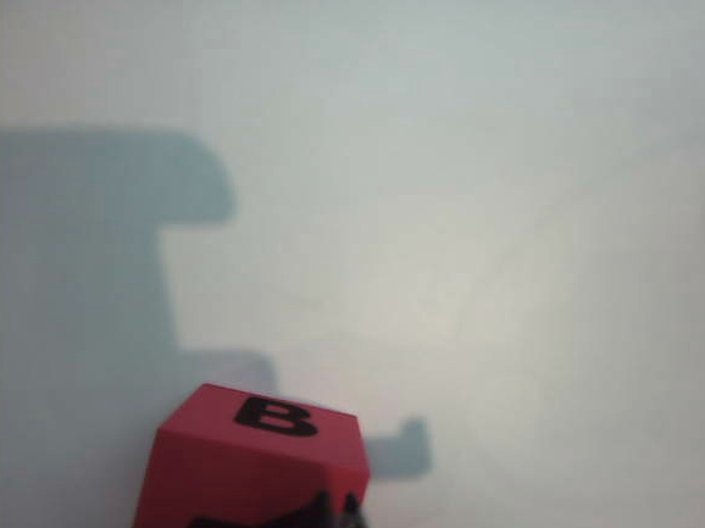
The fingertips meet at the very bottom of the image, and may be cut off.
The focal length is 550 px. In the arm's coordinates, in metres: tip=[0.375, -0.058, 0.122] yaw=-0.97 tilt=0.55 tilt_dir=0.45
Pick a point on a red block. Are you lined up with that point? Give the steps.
Red block: at (238, 456)
Where the gripper would land: (335, 452)
Offset right in the image: about -0.022 m
Offset up in the image: about 0.001 m
Image right, in the arm's axes = (cos(yaw), sin(yaw)) = (cos(-0.97), sin(-0.97)) = (0.565, -0.825)
Image up, in the arm's axes = (-sin(yaw), cos(yaw)) = (0.825, 0.565)
Move = offset right * image right + offset up * image up = -0.022 * (0.565, -0.825) + 0.001 * (0.825, 0.565) = (-0.012, 0.019) m
New position = tip + move = (0.375, -0.058) + (-0.012, 0.019) = (0.363, -0.039) m
Length of the move = sqrt((-0.012)^2 + 0.019^2) = 0.022 m
Lined up (within 0.02 m)? 0.022 >= 0.02, so no
